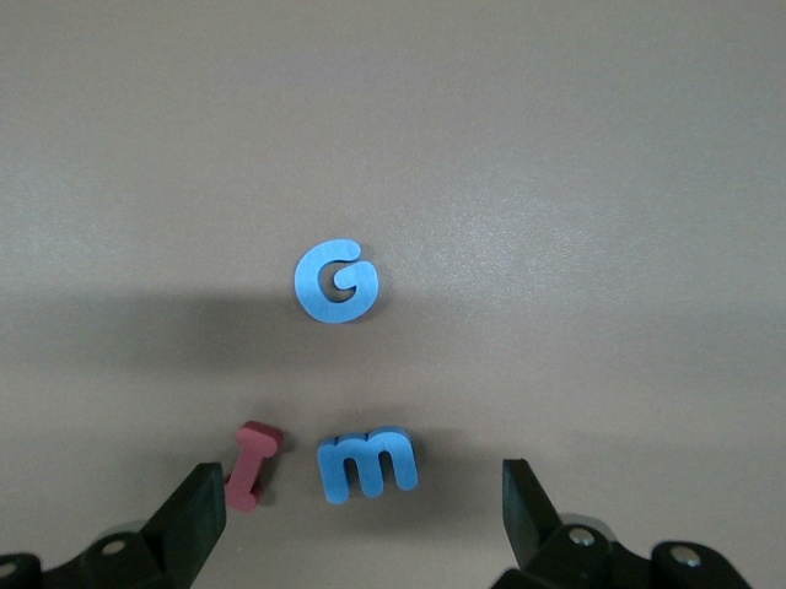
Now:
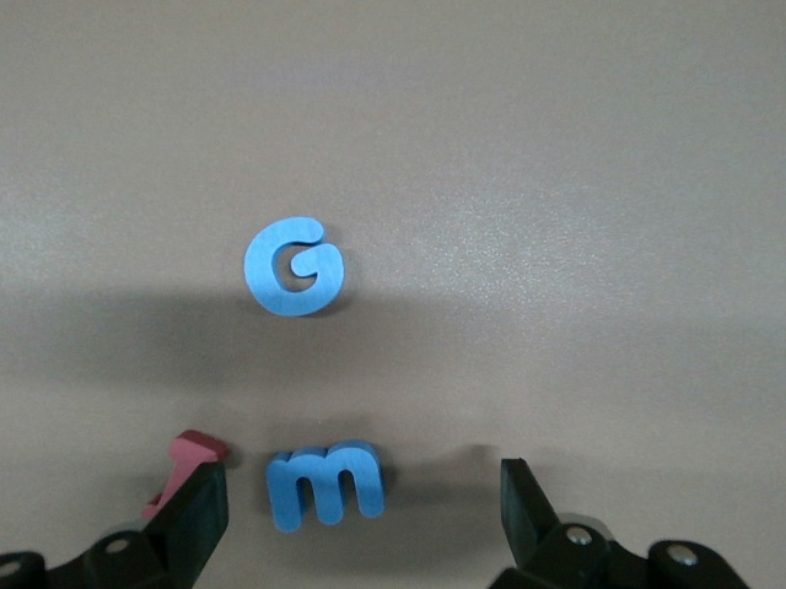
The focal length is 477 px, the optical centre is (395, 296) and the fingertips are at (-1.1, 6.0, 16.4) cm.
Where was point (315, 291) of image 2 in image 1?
[354, 301]
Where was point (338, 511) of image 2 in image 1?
[379, 485]
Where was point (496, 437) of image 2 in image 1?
[510, 420]
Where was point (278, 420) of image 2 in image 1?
[323, 409]
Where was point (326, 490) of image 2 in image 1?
[368, 468]
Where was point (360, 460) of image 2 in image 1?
[396, 443]
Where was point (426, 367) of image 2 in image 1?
[449, 362]
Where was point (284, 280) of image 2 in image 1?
[328, 292]
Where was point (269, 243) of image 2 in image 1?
[315, 262]
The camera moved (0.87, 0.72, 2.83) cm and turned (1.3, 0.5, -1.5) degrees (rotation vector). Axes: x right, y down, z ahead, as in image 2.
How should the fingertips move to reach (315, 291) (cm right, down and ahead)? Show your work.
Same point in image 1: (354, 301)
Lens distortion: small
With the camera's turn undone = (354, 301) rotated by (-1.3, -0.5, 1.5) degrees = (350, 311)
Disparity in x = 350 − 315 = 35 px
Pixels from centre = 350 − 395 = -45 px
Depth = (focal length × move right − pixels from centre × move ahead) ÷ disparity = (477 × 0.87 − (-45) × 2.83) ÷ 35 = (414.99 − (-127.35)) ÷ 35 = 542.34 ÷ 35 = 15.5 cm
Right of the camera = (x − centre x) × depth ÷ focal length = (315 − 395) × 15.5 ÷ 477 = -2.6 cm
Down from the camera = (y − centre y) × depth ÷ focal length = (291 − 296) × 15.5 ÷ 477 = -0.2 cm
Offset = (right, down, depth) − fingertips = (-2.6, -0.2, 15.5) − (-1.1, 6.0, 16.4) = (-1.5, -6.2, -0.9) cm
Between the fingers? no
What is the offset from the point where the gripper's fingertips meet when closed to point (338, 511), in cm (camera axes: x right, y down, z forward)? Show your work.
Same point in image 1: (379, 485)
Lens distortion: small
With the camera's turn undone = (379, 485) rotated by (-1.3, -0.5, 1.5) degrees = (370, 497)
Disparity in x = 370 − 338 = 32 px
Pixels from centre = 370 − 395 = -25 px
Depth = (focal length × move right − pixels from centre × move ahead) ÷ disparity = (477 × 0.87 − (-25) × 2.83) ÷ 32 = (414.99 − (-70.75)) ÷ 32 = 485.74 ÷ 32 = 15.2 cm
Right of the camera = (x − centre x) × depth ÷ focal length = (338 − 395) × 15.2 ÷ 477 = -1.8 cm
Down from the camera = (y − centre y) × depth ÷ focal length = (511 − 296) × 15.2 ÷ 477 = 6.9 cm
Offset = (right, down, depth) − fingertips = (-1.8, 6.9, 15.2) − (-1.1, 6.0, 16.4) = (-0.7, 0.9, -1.2) cm
Between the fingers? yes
